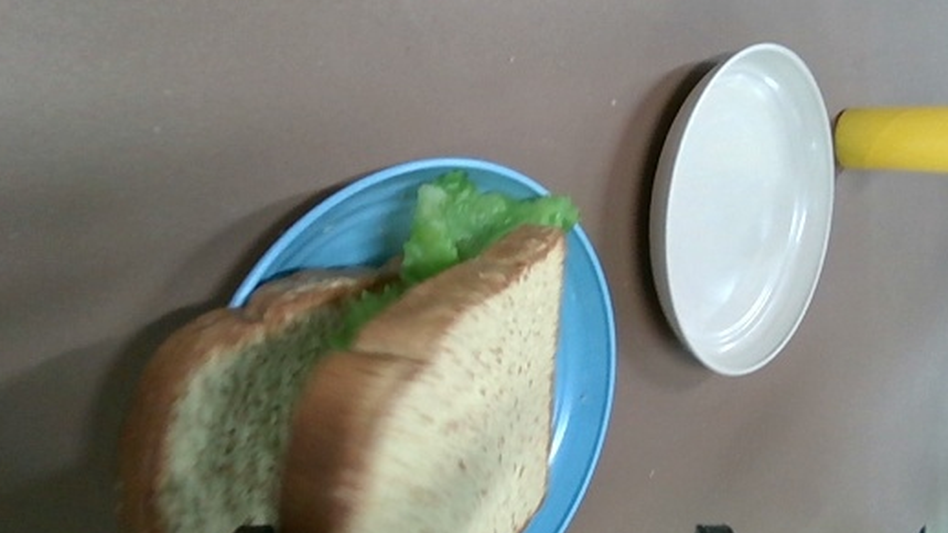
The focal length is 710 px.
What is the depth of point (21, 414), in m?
0.203
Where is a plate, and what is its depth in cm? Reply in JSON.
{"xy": [740, 217], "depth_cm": 46.7}
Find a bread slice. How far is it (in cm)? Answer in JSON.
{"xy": [207, 424], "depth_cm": 19.9}
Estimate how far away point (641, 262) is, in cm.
40.4
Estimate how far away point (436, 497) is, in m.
0.173
